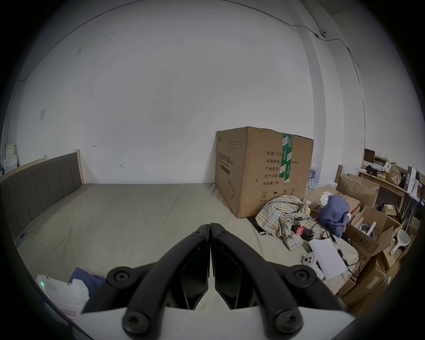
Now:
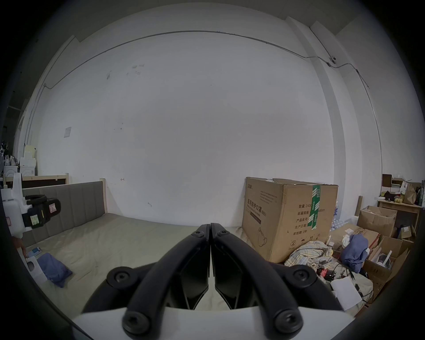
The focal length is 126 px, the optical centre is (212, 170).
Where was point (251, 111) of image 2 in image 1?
[224, 66]
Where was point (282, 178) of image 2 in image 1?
hidden
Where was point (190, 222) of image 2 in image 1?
[162, 180]
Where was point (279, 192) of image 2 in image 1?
[244, 136]
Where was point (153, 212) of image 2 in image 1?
[126, 174]
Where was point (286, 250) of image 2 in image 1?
[257, 202]
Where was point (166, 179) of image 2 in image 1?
[136, 138]
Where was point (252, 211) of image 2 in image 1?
[222, 164]
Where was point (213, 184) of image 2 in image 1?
[183, 139]
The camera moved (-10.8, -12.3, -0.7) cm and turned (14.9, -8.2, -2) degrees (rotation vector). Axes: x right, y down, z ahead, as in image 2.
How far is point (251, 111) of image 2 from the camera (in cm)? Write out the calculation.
In image 1: (224, 66)
Lens distortion: too large to triangulate
Depth by eye ≈ 117.4 cm
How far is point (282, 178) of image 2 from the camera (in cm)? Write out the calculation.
In image 1: hidden, so can't triangulate
Depth by eye ≈ 119.2 cm
